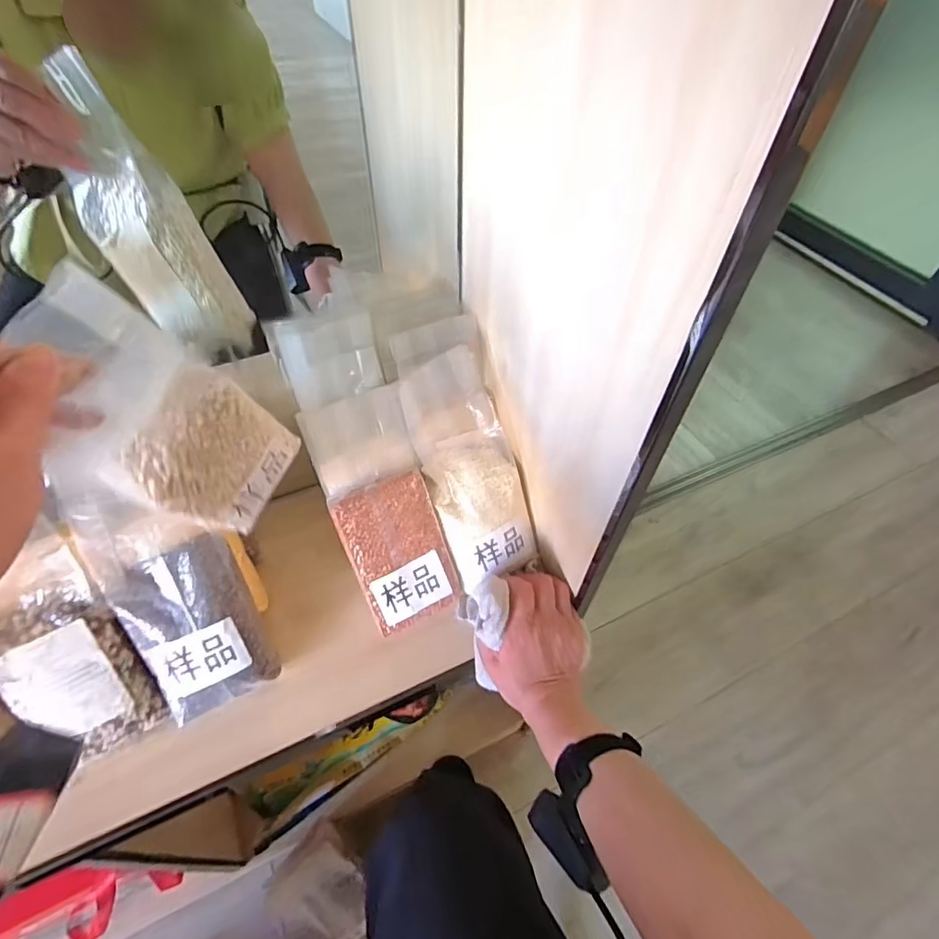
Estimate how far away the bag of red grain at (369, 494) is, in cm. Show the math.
Edges: (347, 398), (419, 619)
True size ~ 22.6 cm
Apparent size = sqrt((419 - 347)**2 + (619 - 398)**2) = 232 px
Focal length ~ 520 px
Distance = focal length * true size / apparent size = 520 * 22.6 / 232 = 50.7 cm
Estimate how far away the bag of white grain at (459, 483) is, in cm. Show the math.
Edges: (432, 358), (508, 572)
True size ~ 22.6 cm
Apparent size = sqrt((508 - 432)**2 + (572 - 358)**2) = 227 px
Distance = focal length * true size / apparent size = 520 * 22.6 / 227 = 51.8 cm
